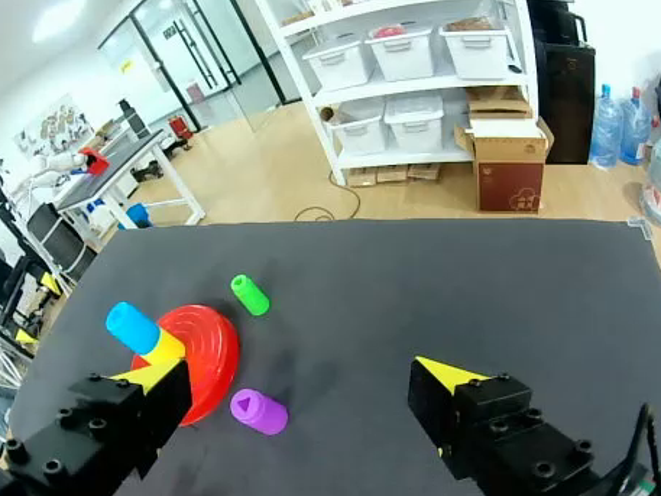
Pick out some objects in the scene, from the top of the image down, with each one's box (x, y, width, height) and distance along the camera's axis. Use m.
white plastic storage bin: [366, 22, 68, 59]; 1.140 m
white plastic storage bin: [440, 26, 72, 54]; 0.958 m
white plastic storage bin: [302, 33, 73, 57]; 1.279 m
white metal shelf: [312, 59, 214, 48]; 1.135 m
cardboard box: [466, 85, 68, 35]; 1.143 m
white plastic storage bin: [385, 94, 59, 59]; 1.379 m
white plastic storage bin: [330, 98, 58, 57]; 1.534 m
cardboard box: [456, 119, 98, 94]; 1.077 m
white metal shelf: [338, 119, 135, 50]; 1.403 m
red plate: [132, 305, 108, 120]; 0.347 m
purple plastic cup: [230, 389, 58, 46]; 0.240 m

